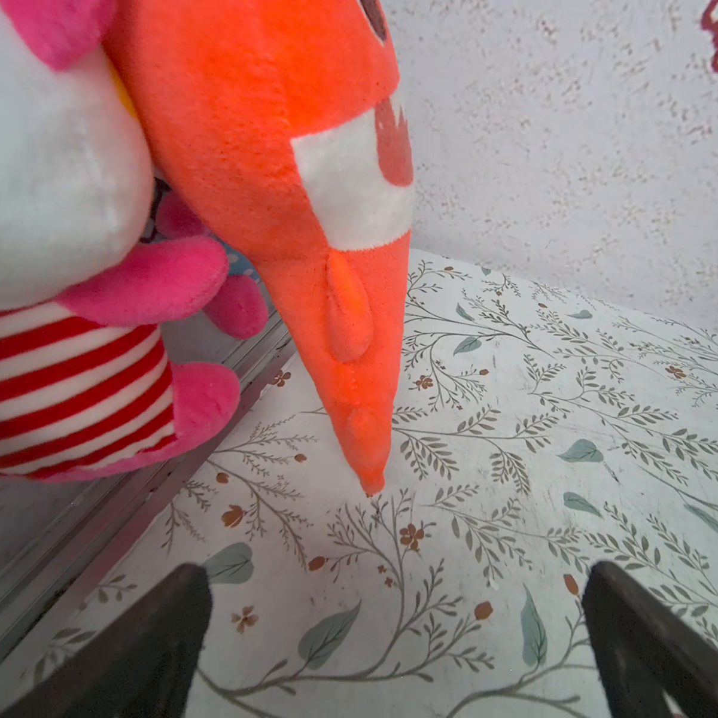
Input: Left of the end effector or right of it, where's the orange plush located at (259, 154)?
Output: left
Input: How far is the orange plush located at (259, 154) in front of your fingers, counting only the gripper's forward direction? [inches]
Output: 2.3 inches
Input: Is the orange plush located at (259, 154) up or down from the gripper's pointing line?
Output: up
